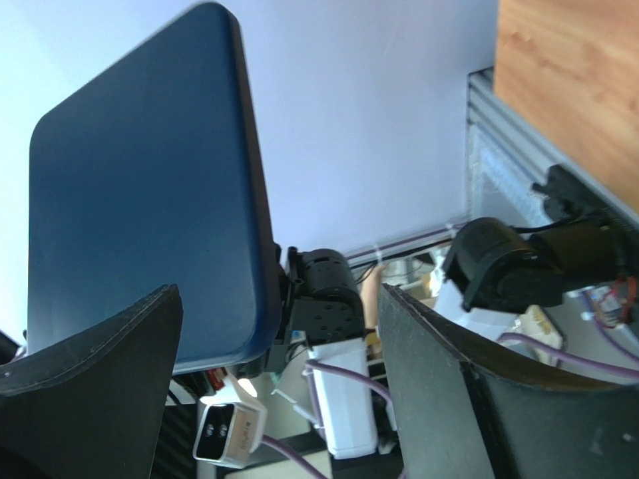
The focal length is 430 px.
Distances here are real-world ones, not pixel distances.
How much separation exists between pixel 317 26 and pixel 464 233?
318mm

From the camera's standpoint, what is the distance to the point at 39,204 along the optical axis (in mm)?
292

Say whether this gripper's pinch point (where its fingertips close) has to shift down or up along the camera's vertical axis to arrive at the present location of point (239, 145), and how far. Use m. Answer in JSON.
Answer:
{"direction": "up", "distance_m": 0.066}

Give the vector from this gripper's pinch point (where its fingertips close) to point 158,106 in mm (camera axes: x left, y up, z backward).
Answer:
(82, 97, -102)

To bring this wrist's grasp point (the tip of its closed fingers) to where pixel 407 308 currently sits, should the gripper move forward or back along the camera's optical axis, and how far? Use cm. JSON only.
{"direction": "back", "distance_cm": 3.6}

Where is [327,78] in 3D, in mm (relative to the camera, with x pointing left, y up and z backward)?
(-10, 221, -590)

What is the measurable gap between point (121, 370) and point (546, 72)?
50.1 centimetres

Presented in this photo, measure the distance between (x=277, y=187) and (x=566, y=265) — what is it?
0.421 m

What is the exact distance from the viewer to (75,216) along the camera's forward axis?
10.65 inches

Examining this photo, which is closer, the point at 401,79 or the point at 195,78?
the point at 195,78

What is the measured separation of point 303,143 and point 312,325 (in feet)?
1.125

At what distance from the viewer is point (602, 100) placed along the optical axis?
15.50 inches

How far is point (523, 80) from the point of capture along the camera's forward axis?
50.4 cm

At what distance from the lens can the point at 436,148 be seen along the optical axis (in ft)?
2.331

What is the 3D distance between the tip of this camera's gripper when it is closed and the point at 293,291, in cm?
23.4

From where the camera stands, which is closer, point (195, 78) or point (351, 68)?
point (195, 78)

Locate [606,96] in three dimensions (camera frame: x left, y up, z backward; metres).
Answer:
(-0.244, 0.123, -0.389)

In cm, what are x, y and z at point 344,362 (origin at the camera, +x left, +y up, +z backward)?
(-2.4, -12.1, -42.6)

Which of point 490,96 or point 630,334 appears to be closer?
point 630,334

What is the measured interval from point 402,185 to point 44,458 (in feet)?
2.364

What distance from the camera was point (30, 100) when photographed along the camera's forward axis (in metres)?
0.516

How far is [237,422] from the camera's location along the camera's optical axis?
1.050 ft

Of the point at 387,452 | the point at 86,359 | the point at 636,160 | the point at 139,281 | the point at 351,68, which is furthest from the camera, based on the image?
the point at 351,68

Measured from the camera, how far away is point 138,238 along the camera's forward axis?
0.242m

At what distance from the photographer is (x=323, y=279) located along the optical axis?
388 millimetres

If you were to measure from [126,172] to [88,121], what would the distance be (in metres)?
0.061

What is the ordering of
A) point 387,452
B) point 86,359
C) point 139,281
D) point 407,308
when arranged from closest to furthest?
point 86,359 → point 407,308 → point 139,281 → point 387,452
